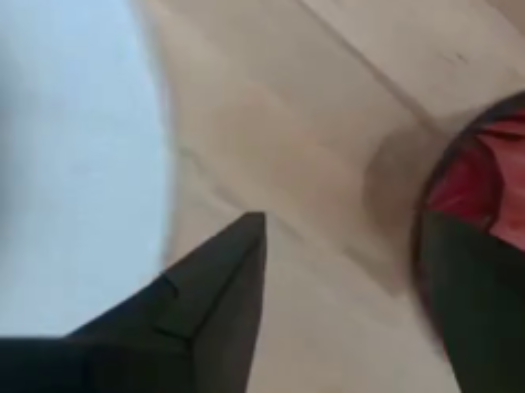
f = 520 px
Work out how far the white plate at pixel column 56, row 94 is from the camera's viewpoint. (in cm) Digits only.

22.6

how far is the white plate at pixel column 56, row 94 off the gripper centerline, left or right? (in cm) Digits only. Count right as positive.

-11.6

